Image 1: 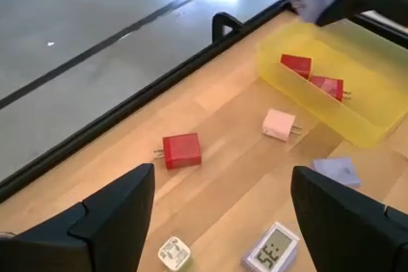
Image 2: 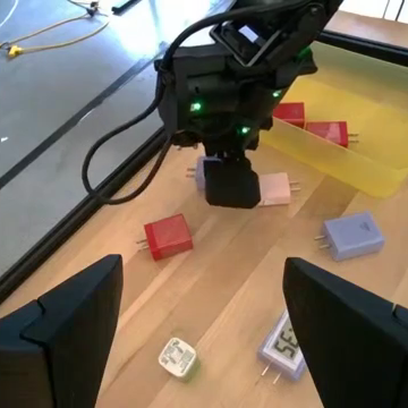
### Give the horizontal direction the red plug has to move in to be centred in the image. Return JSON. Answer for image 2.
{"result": "left"}

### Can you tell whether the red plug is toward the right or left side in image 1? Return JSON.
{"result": "right"}

